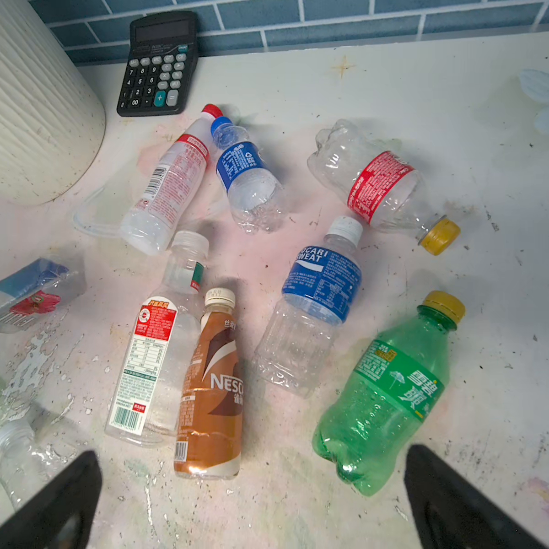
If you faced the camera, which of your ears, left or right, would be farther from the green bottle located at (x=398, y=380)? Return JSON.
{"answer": "right"}
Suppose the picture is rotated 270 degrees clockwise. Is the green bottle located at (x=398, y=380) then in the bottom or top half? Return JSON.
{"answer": "top"}
